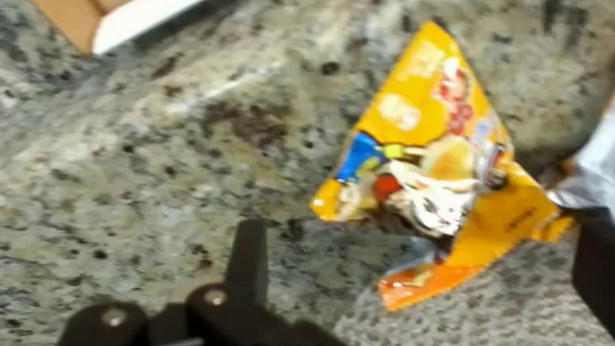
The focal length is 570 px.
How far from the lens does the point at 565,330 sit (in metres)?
0.343

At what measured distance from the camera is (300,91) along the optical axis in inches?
9.35

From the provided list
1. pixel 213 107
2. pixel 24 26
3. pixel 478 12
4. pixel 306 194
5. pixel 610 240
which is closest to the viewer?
pixel 610 240

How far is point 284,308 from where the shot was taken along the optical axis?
1.067ft

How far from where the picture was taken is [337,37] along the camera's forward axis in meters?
0.225

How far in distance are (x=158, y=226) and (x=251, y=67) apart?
9.8 cm

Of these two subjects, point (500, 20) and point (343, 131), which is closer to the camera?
point (500, 20)

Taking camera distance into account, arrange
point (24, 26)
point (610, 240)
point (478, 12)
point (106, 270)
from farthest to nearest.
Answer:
point (24, 26) > point (106, 270) > point (478, 12) > point (610, 240)

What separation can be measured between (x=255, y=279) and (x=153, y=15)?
0.701 feet

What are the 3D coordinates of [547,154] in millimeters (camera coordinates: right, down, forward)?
(112, -8, 264)

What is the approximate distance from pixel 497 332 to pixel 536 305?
3.0cm

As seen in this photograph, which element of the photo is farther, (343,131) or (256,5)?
(256,5)

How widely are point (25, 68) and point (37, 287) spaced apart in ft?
0.449

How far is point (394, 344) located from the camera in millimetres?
344

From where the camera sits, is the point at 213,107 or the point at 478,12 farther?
the point at 213,107

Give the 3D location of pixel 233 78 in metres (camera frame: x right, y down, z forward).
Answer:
(-0.030, -0.039, 0.235)

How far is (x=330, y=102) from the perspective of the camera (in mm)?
241

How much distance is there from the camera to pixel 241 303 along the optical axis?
11.3cm

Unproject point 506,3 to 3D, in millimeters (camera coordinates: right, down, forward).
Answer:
(75, -64, 217)

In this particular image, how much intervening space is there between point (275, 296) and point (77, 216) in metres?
0.113

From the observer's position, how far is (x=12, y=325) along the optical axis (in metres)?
0.323

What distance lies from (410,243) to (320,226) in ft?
0.160

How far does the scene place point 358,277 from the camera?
1.020ft
